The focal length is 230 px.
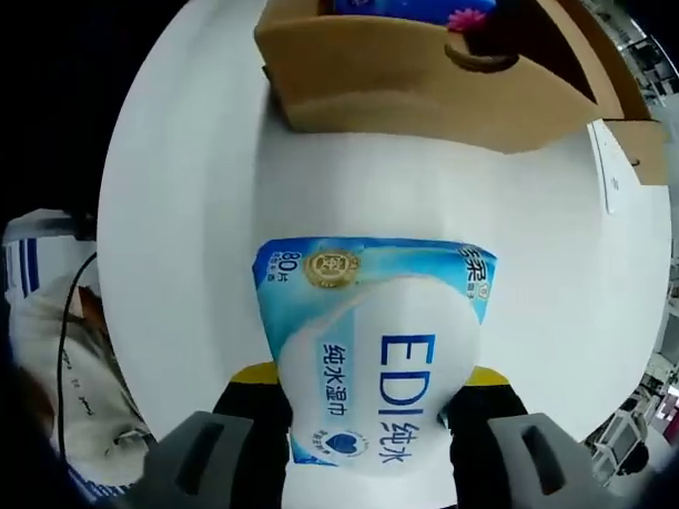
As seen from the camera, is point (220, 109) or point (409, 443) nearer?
point (409, 443)

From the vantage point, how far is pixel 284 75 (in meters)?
0.072

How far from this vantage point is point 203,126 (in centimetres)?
14.0

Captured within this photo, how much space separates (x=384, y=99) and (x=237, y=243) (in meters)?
0.122

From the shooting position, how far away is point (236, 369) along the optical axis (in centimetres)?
15.2

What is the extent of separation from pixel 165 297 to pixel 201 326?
0.042m

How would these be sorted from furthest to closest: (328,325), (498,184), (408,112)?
(498,184), (408,112), (328,325)

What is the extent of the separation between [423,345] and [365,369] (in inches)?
0.75

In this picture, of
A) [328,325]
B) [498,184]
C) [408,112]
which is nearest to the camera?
[328,325]

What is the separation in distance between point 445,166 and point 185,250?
0.629 ft

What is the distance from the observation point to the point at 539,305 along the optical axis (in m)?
0.136

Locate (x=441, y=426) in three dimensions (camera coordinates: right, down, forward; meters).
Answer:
(0.038, 0.067, 0.066)

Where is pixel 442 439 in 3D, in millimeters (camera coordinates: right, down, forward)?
(41, 78, 67)

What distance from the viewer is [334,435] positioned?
6.9 centimetres

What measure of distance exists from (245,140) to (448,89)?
5.12 inches

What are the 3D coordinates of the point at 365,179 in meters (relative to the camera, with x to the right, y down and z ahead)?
(0.016, -0.047, 0.138)

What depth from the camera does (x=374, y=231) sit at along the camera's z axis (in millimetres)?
140

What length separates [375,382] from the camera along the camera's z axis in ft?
0.213

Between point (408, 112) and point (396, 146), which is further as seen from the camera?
point (396, 146)

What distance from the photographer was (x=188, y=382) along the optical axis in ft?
0.515

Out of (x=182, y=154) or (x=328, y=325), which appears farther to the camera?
(x=182, y=154)

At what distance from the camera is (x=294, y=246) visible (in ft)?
0.257

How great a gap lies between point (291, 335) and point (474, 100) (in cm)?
12.3
